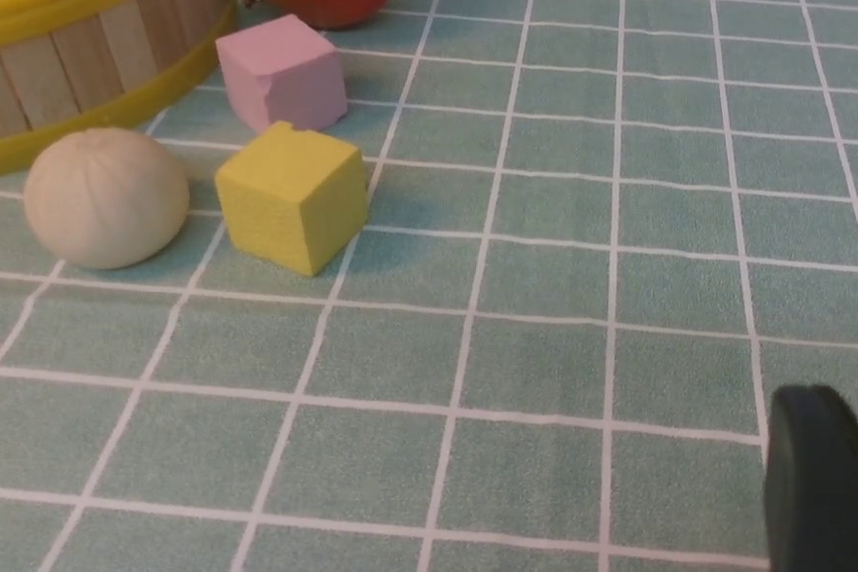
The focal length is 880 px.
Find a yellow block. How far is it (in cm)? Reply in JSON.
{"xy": [289, 184], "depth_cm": 29.2}
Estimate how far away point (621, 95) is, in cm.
40.1
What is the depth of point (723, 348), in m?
0.295
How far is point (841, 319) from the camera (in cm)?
30.8
